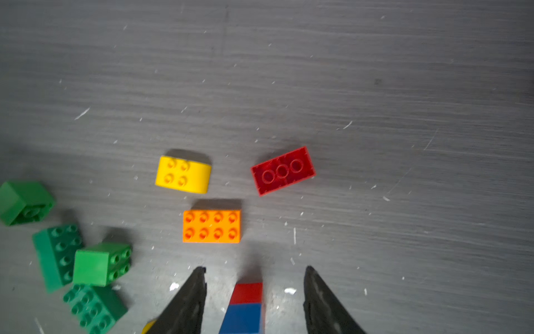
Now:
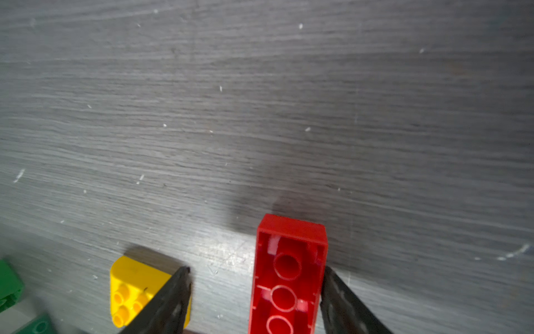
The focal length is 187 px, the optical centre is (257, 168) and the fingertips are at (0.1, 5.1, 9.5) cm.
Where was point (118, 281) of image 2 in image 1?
[169, 158]
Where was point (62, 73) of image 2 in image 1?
[138, 54]
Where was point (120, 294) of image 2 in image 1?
[171, 162]
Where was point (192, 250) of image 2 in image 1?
[214, 147]
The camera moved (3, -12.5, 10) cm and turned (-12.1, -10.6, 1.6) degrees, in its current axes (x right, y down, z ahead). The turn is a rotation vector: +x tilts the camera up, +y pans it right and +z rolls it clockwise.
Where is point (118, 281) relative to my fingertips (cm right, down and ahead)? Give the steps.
Match in image 1: (169, 158)
Lens distortion: small
Without the rotation = (169, 158) rotated by (12.1, 10.6, -1.6) degrees = (206, 121)
Shift in y = 121 − 281 = -160 px
Pixels from centre = 121 − 168 = -47 px
Depth = (focal length × move down − pixels from centre × move ahead) / shift = (187 × (-12.5) − (-47) × 10) / (-160) = (-2337.5 − (-470)) / (-160) = -1867.5 / (-160) = 11.7 cm
Right of the camera ≈ -8.7 cm
Down from the camera ≈ 6.6 cm
From the fingertips = (right, down, depth) − fingertips = (-8.7, 6.6, 11.7) − (0.1, 5.1, 9.5) = (-8.8, 1.5, 2.2) cm
If I closed now, would that point be between the fingertips? no
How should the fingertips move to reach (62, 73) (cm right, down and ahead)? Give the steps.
Match in image 1: (138, 54)
Lens distortion: small
Without the rotation = (138, 54) rotated by (12.1, 10.6, -1.6) degrees = (164, 11)
Shift in x = 164 − 62 = 102 px
Pixels from centre = 164 − 257 = -93 px
Depth = (focal length × move right − pixels from centre × move ahead) / shift = (187 × 3 − (-93) × 10) / 102 = (561 − (-930)) / 102 = 1491 / 102 = 14.6 cm
Right of the camera ≈ -15.3 cm
Down from the camera ≈ -6.9 cm
From the fingertips = (right, down, depth) − fingertips = (-15.3, -6.9, 14.6) − (0.1, 5.1, 9.5) = (-15.4, -12.0, 5.1) cm
If I closed now, would that point be between the fingertips? no
